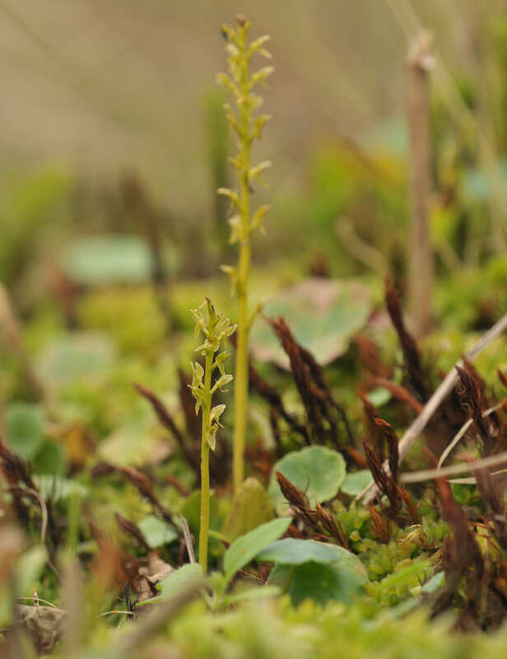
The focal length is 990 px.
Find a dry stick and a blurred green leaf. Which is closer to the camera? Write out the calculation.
Dry stick: pixel (419, 181), depth ≈ 25.8 cm
Blurred green leaf: pixel (319, 581), depth ≈ 18.0 cm
Depths: 18.0 < 25.8
Closer: blurred green leaf
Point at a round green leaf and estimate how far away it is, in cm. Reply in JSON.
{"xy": [314, 319], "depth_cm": 27.9}
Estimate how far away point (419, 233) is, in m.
0.262
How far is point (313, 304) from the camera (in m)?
0.284
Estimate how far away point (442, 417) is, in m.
0.213
